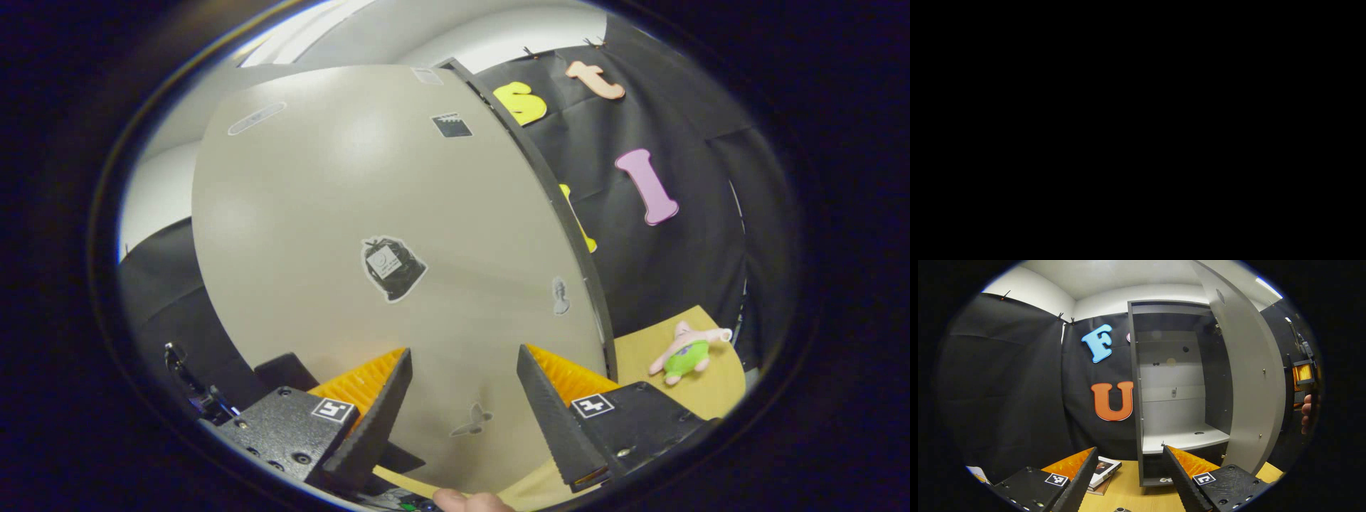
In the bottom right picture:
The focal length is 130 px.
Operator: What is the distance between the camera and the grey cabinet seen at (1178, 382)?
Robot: About 65.9 cm.
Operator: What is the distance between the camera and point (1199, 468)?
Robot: About 8.4 cm.
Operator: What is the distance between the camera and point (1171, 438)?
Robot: About 46.4 cm.
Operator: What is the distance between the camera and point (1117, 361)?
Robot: About 87.2 cm.
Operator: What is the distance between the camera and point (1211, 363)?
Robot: About 54.9 cm.
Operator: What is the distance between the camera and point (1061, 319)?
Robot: About 81.3 cm.
